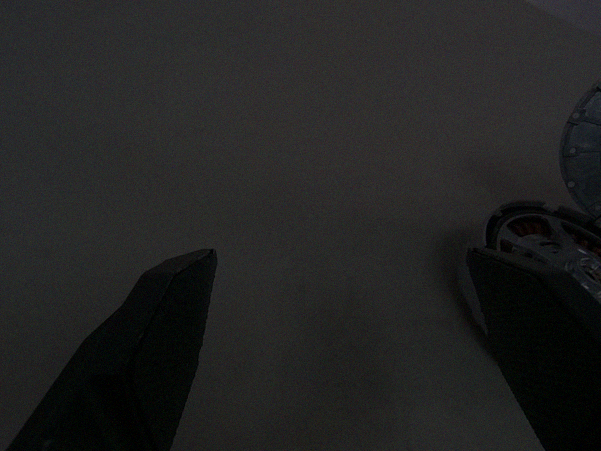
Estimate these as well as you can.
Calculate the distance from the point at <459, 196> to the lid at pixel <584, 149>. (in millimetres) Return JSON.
{"result_mm": 74}

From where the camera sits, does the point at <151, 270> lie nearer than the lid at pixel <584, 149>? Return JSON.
{"result": true}

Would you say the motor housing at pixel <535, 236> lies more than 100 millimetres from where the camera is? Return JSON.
{"result": true}

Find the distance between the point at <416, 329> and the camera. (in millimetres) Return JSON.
{"result_mm": 160}

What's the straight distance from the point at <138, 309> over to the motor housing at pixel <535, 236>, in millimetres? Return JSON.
{"result_mm": 163}

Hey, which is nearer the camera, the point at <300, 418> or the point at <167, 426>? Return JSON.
{"result": "point at <167, 426>"}

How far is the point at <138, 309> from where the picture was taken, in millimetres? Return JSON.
{"result_mm": 64}

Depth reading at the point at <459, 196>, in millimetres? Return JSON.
{"result_mm": 229}

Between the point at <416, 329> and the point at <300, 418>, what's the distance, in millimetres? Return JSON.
{"result_mm": 64}

